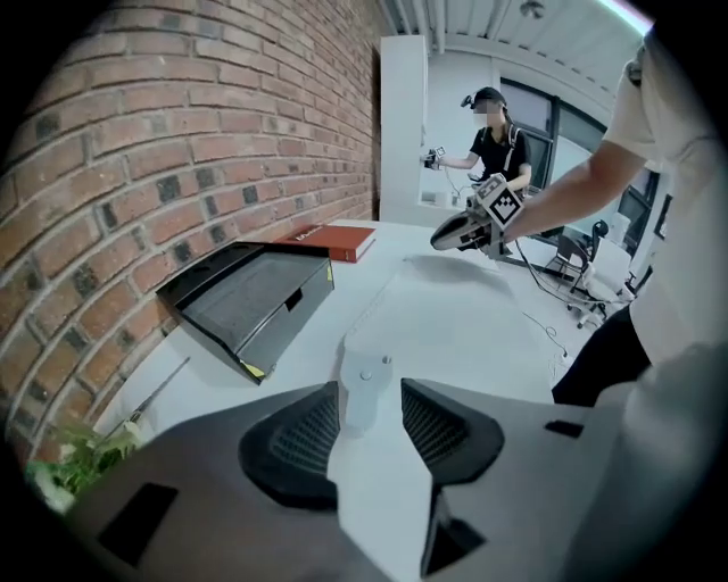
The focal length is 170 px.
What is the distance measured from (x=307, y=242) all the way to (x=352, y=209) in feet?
1.89

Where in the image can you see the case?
(364,381)

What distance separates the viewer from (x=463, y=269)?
14.99 inches

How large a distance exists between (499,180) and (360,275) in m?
0.34

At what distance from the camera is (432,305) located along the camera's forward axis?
282mm

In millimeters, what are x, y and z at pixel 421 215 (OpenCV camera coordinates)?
(371, -535, 1065)

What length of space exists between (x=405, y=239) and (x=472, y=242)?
0.23 meters

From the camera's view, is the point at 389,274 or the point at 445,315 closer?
the point at 445,315

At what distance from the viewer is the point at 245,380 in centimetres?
17.0

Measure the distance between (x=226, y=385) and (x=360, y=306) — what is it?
8.63 inches

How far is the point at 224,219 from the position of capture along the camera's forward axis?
29.1cm

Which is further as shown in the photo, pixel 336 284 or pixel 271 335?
pixel 336 284

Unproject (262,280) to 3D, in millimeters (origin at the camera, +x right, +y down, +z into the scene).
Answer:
(-153, -22, 231)

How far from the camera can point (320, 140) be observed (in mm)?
488

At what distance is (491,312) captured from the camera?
267mm

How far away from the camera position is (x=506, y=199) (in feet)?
0.77

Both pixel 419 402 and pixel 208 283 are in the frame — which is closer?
pixel 419 402

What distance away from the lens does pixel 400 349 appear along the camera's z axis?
0.21 meters
